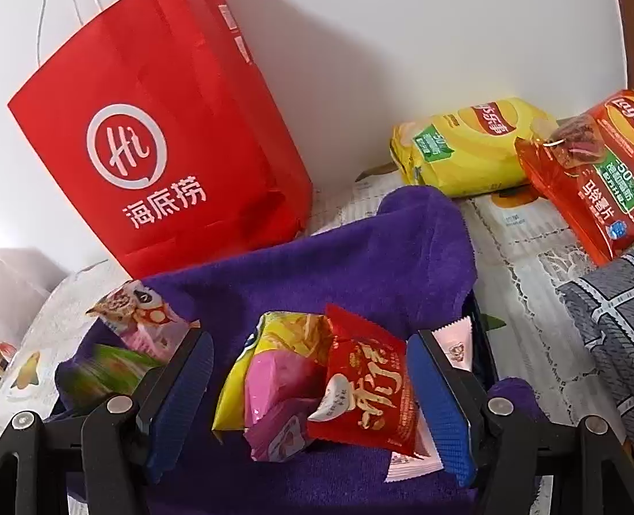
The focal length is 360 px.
Question: Farther one, the red packet at pixel column 373, row 393 or the point at column 451, row 28?
A) the red packet at pixel column 373, row 393 B) the point at column 451, row 28
Answer: B

Question: whats closer to the camera the red paper bag at pixel column 165, row 138 or the yellow-pink bag at pixel column 275, row 369
A) the red paper bag B) the yellow-pink bag
Answer: B

Question: Order the point at column 480, row 129 and the point at column 156, row 71 by distance to the camera: which is closest?
A) the point at column 480, row 129 B) the point at column 156, row 71
Answer: B

Question: Which one is more distant from the lens: the point at column 563, row 403 or the point at column 552, row 68?
A) the point at column 552, row 68 B) the point at column 563, row 403
Answer: A

Question: Is the point at column 235, row 117 at a shallower depth than the point at column 317, row 315?
A) No B) Yes
Answer: A

Question: I'd like to know the distance between the red packet at pixel column 373, row 393 and the red paper bag at pixel column 165, row 138.
A) 0.127 meters B) 0.065 meters C) 0.248 meters
Answer: C

